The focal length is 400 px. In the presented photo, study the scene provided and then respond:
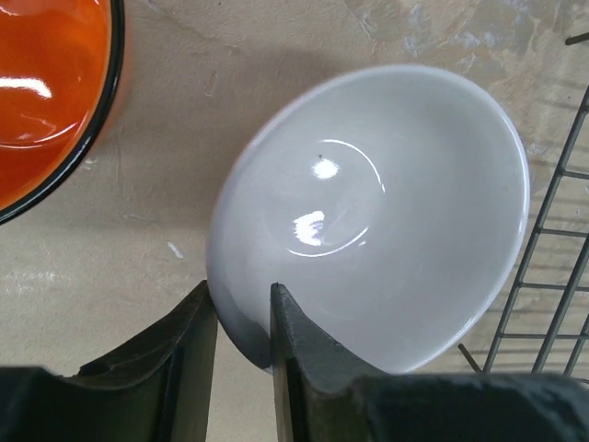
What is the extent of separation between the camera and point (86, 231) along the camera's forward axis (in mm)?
161

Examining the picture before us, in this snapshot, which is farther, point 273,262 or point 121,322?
point 121,322

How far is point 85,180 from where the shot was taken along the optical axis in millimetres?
154

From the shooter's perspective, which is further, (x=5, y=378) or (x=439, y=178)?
(x=439, y=178)

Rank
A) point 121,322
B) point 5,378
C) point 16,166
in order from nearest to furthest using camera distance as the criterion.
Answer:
point 5,378 < point 16,166 < point 121,322

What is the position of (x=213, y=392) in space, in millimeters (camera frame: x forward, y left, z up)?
(207, 43, -91)

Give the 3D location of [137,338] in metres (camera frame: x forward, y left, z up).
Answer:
(0.087, 0.036, -0.027)

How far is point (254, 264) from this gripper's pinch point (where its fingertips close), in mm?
10

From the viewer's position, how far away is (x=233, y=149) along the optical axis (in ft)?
0.555

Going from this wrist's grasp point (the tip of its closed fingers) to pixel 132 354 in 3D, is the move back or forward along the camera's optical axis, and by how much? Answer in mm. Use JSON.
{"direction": "back", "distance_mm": 68}

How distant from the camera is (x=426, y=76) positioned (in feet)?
0.391

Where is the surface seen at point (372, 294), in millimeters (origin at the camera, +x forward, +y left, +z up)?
(166, -32, -30)

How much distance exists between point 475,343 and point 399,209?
13.8cm

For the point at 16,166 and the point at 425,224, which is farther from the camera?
the point at 425,224

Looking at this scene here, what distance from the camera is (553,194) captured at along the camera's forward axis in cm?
23.1

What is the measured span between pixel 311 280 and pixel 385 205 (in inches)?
1.71

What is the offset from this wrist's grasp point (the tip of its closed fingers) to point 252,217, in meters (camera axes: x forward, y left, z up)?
(-0.002, -0.003, 0.026)

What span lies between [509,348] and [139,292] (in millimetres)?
234

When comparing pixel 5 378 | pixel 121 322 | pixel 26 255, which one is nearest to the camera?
pixel 5 378

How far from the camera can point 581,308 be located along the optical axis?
274mm

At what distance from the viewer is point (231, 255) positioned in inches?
5.09

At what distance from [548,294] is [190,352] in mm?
249

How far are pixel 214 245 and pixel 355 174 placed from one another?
7.2cm

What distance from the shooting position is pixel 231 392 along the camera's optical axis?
210 millimetres

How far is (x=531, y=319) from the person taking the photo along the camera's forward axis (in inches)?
10.37

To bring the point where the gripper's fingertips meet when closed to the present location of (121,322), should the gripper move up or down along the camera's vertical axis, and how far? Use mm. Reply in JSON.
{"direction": "down", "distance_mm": 22}

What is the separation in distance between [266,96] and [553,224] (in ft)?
0.613
